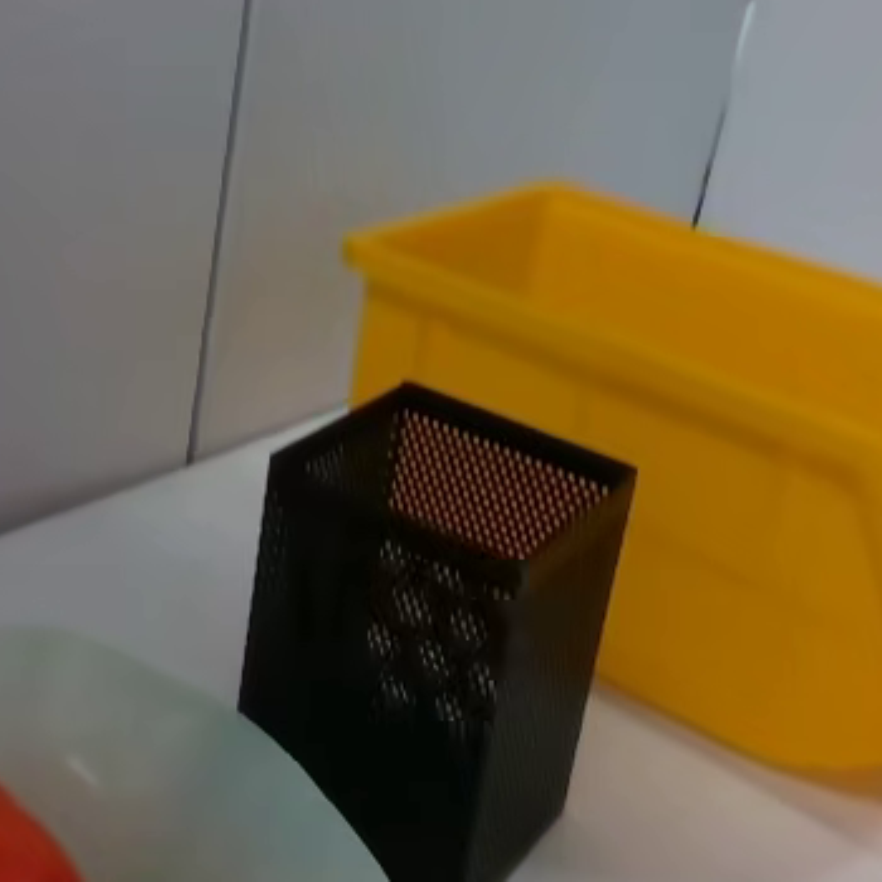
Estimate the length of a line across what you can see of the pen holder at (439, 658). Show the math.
Actual size: about 9.6 cm
Opposite edges: (252, 599), (594, 675)
Size in pixels = sqrt((594 - 252)^2 + (675 - 599)^2) = 350 px
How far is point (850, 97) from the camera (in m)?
0.825
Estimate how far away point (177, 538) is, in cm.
55.1
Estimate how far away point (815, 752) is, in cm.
45.7
